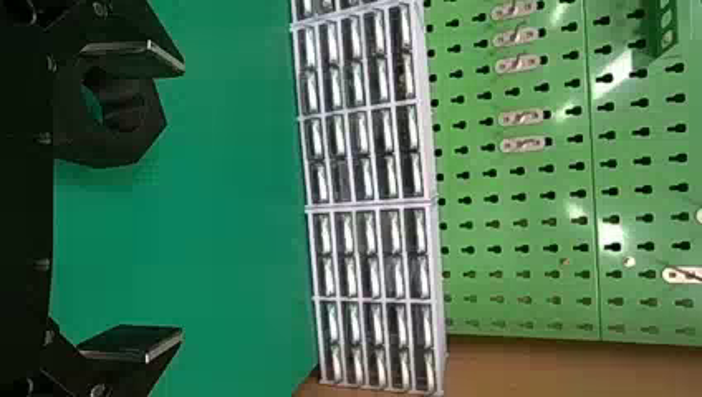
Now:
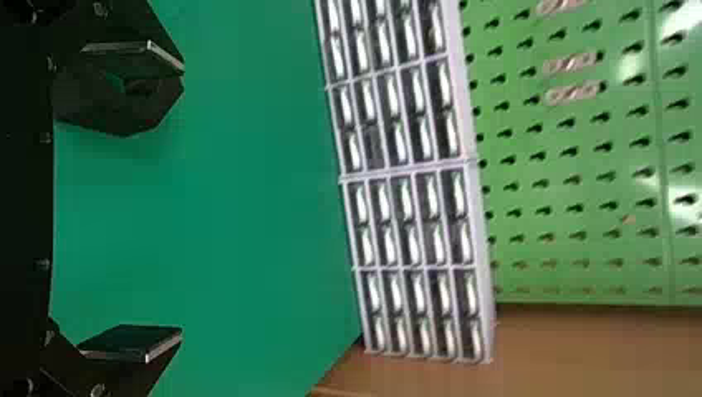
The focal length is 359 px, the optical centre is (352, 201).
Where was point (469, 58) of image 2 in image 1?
[434, 103]
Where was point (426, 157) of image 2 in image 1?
[391, 195]
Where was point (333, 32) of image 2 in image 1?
[309, 67]
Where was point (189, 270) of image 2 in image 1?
[153, 305]
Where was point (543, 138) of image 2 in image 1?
[497, 182]
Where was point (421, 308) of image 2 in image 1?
[378, 340]
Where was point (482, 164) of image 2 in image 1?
[441, 202]
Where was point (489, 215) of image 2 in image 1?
[444, 251]
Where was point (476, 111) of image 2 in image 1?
[437, 152]
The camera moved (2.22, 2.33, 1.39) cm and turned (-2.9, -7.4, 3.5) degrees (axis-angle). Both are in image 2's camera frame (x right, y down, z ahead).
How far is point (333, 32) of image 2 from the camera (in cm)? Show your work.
Same point in image 1: (309, 67)
Lens distortion: small
With the camera's turn undone = (309, 67) rotated by (2.9, 7.4, -3.5) degrees = (346, 49)
Disparity in y = 49 - 32 = 17 px
Pixels from centre = 49 - 201 = -152 px
Depth = (focal length * move down - pixels from centre * move ahead) / disparity = (359 * 2.33 - (-152) * 1.39) / 17 = (836.47 - (-211.28)) / 17 = 1047.75 / 17 = 61.6 cm
